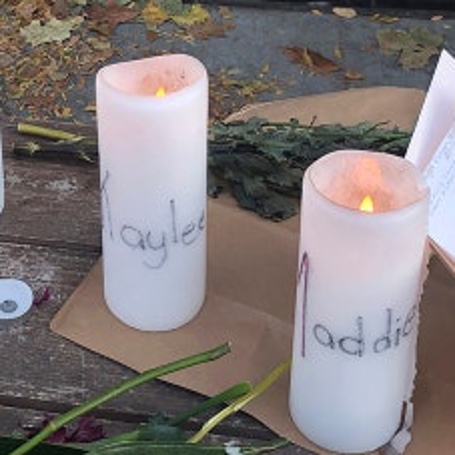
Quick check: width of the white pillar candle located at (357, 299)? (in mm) approx. 61mm
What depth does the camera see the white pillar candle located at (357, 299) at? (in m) approx. 0.970m
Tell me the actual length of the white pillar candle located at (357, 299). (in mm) approx. 153mm
